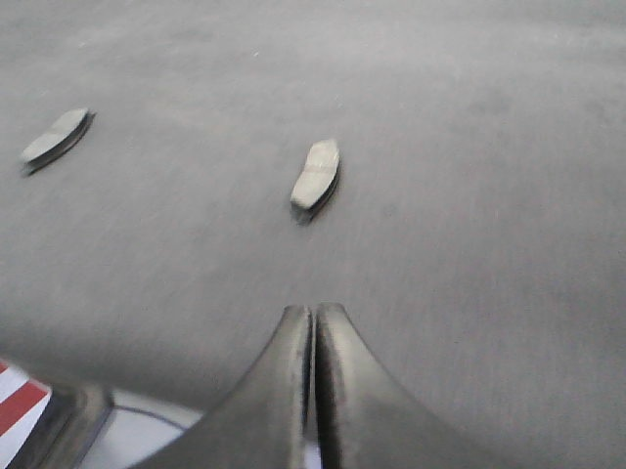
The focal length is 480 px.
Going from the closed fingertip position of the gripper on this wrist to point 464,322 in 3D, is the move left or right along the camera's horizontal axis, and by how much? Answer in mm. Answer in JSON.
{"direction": "right", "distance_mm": 112}

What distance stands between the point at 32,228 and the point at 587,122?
570 millimetres

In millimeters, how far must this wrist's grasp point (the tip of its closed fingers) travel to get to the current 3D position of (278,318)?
258

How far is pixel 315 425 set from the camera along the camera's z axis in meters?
0.335

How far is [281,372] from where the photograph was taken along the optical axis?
8.4 centimetres

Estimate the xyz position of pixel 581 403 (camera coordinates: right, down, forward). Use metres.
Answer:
(0.174, 0.120, 0.316)

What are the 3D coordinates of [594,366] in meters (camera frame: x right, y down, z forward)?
(0.190, 0.101, 0.330)

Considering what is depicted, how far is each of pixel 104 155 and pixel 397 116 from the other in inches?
12.92

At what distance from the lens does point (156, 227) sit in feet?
1.478

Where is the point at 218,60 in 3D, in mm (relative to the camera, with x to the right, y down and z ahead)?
(-131, -221, 676)

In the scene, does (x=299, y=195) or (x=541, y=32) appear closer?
(x=299, y=195)

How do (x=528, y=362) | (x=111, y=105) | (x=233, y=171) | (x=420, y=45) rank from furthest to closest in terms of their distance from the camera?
(x=420, y=45), (x=111, y=105), (x=233, y=171), (x=528, y=362)

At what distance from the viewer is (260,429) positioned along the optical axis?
0.067 meters

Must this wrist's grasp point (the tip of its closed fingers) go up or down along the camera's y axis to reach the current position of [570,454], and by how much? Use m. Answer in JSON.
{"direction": "down", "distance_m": 0.117}

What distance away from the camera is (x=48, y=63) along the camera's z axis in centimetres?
70.5

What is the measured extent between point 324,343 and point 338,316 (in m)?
0.017

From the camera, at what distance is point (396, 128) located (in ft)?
1.751

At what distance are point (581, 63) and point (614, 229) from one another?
28.7 cm

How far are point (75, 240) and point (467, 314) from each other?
0.346m

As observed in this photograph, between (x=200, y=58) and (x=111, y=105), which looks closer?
(x=111, y=105)

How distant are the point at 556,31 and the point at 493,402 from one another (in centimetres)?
55.7

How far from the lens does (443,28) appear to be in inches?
27.50

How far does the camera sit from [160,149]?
53.4cm

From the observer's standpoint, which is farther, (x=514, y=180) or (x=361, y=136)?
(x=361, y=136)

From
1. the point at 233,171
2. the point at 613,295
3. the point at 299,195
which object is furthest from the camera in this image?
the point at 233,171

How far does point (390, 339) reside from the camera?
354 mm

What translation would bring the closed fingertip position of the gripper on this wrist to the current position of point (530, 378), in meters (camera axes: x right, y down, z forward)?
(0.146, 0.078, 0.207)
